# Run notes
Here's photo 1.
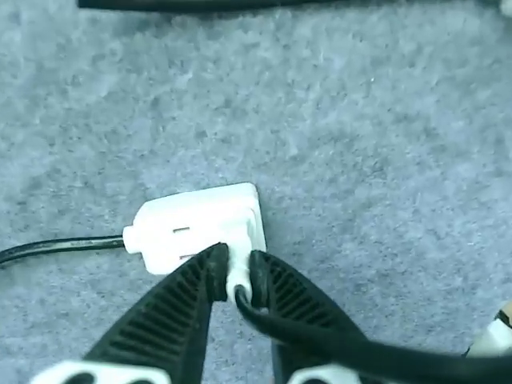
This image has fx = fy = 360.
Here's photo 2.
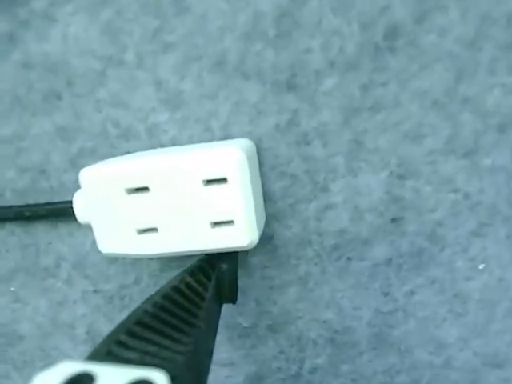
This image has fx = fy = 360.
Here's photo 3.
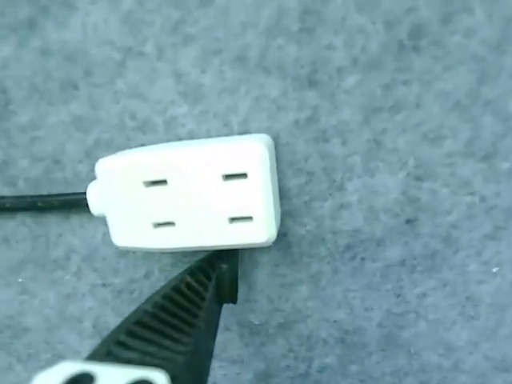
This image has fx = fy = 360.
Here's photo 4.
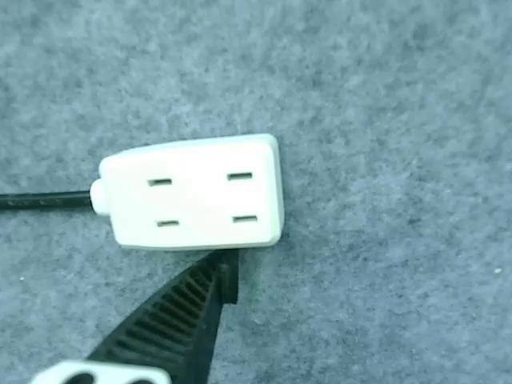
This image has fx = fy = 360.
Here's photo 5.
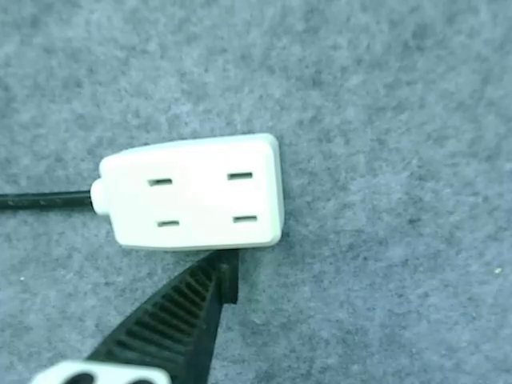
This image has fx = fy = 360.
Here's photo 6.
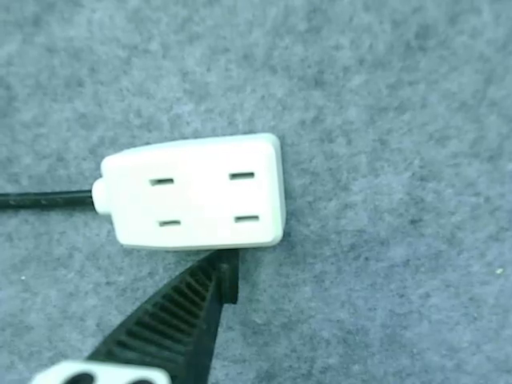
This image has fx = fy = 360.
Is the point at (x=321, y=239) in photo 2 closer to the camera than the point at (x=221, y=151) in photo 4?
no
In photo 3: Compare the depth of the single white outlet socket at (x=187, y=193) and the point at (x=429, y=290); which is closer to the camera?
the single white outlet socket at (x=187, y=193)
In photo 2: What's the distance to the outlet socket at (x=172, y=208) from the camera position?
3.8 inches
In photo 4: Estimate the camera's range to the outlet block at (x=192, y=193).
3.8 inches
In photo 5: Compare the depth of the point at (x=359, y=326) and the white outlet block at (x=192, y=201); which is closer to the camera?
the white outlet block at (x=192, y=201)
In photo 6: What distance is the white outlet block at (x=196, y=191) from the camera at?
3.8 inches
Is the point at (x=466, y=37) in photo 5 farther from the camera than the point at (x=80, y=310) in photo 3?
no
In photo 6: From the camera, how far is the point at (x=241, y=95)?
4.2 inches
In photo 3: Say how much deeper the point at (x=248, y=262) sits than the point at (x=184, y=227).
0.9 inches
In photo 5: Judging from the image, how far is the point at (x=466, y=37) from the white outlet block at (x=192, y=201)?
3.5 inches
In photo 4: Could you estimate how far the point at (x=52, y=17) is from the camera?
4.1 inches
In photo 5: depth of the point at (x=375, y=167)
4.4 inches
